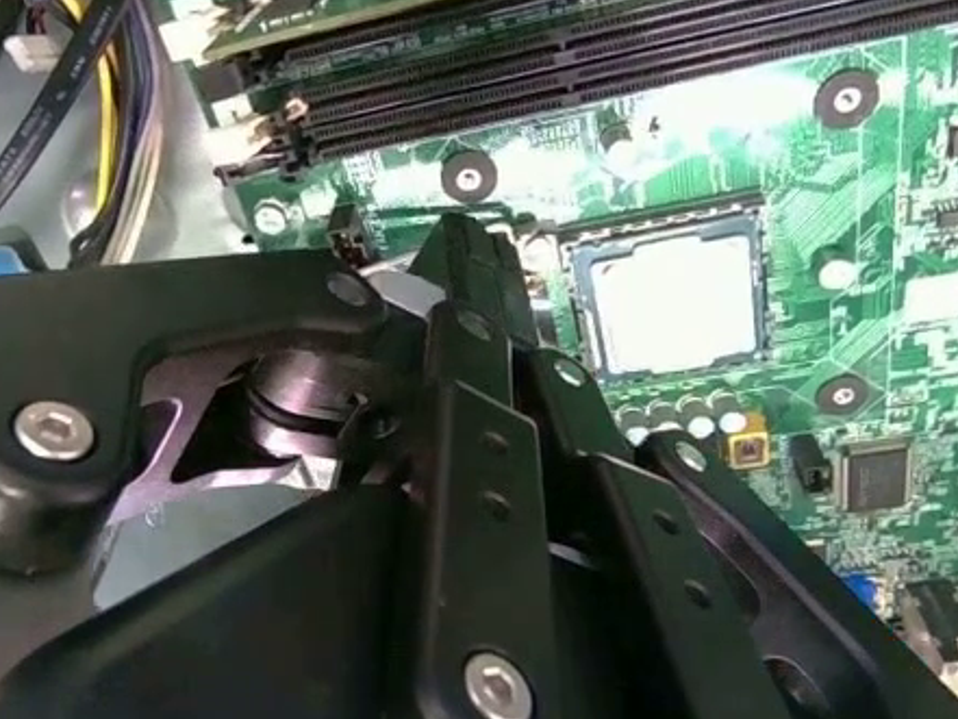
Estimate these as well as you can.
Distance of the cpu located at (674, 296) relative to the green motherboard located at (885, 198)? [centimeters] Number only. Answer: 4.7
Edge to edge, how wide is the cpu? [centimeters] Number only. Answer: 3.8
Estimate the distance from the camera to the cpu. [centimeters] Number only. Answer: 18.6
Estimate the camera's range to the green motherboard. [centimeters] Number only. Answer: 17.7
